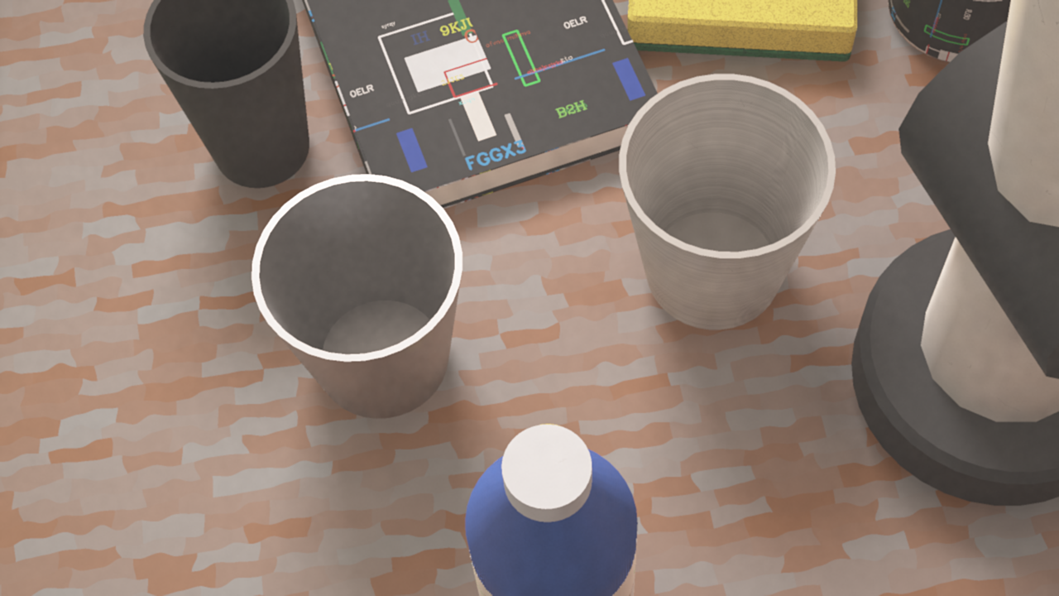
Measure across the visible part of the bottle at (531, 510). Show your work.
Actual size ≈ 6.1 cm
Opposite edges: (467, 510), (635, 510)
Apparent size = 635 - 467 = 168 px
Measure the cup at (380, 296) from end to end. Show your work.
Actual size ≈ 10.4 cm
Opposite edges: (296, 195), (444, 372)
Apparent size = √((444 - 296)² + (372 - 195)²) = 231 px
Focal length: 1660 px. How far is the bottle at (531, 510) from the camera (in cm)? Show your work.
Distance = focal length · actual size / apparent size = 1660 · 6.1 / 168 = 60.3 cm
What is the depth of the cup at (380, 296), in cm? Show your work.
Distance = focal length · actual size / apparent size = 1660 · 10.4 / 231 = 74.7 cm
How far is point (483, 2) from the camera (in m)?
0.84
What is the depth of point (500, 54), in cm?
82.5
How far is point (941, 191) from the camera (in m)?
0.61
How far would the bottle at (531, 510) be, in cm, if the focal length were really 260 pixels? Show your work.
Distance = focal length · actual size / apparent size = 260 · 6.1 / 168 = 9.4 cm
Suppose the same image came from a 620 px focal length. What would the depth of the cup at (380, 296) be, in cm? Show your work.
Distance = focal length · actual size / apparent size = 620 · 10.4 / 231 = 27.9 cm
